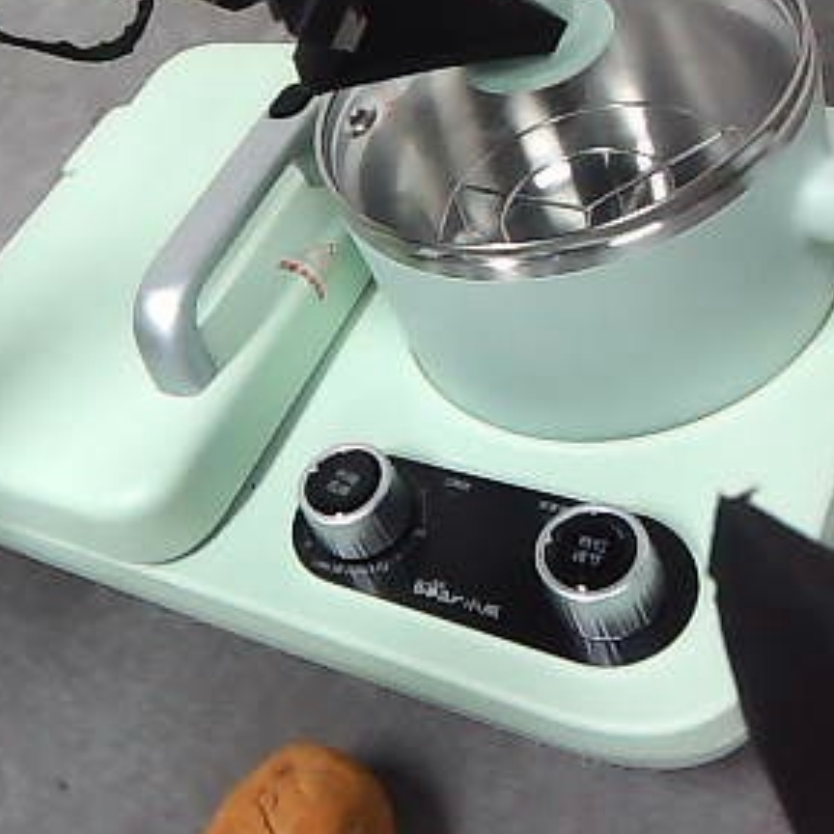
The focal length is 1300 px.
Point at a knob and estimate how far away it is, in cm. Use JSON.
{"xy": [597, 563], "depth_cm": 37.6}
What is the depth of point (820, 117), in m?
0.388
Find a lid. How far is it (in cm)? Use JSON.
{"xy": [470, 172], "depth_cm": 46.3}
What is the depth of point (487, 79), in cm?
41.5
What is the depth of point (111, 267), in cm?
54.0
